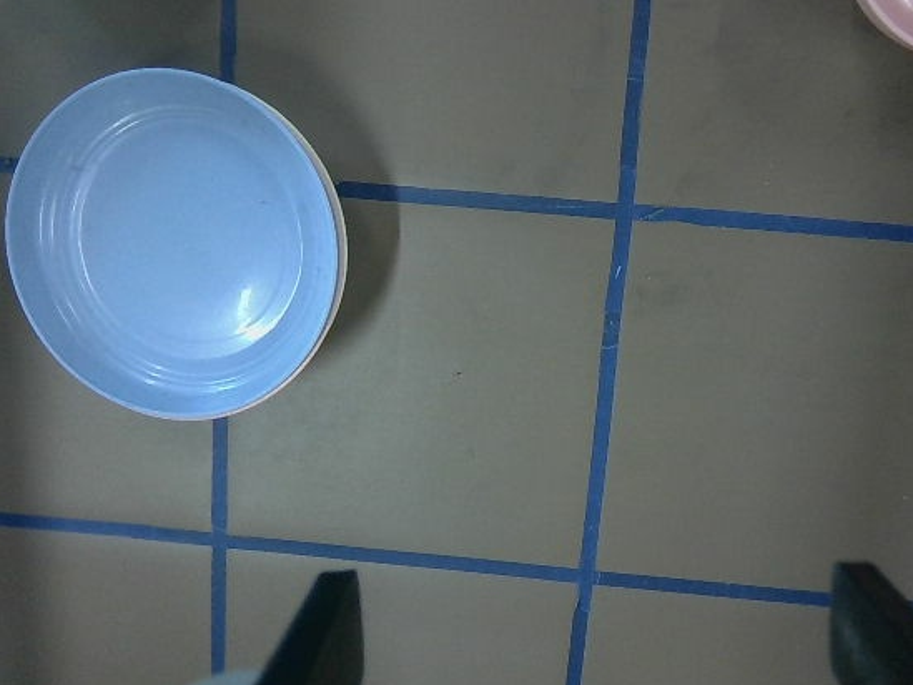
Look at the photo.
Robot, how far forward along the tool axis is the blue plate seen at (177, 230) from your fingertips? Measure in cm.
32.2 centimetres
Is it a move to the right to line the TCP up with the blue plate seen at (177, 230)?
nope
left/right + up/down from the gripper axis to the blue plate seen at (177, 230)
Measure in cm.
left: 23.1 centimetres; up: 6.9 centimetres
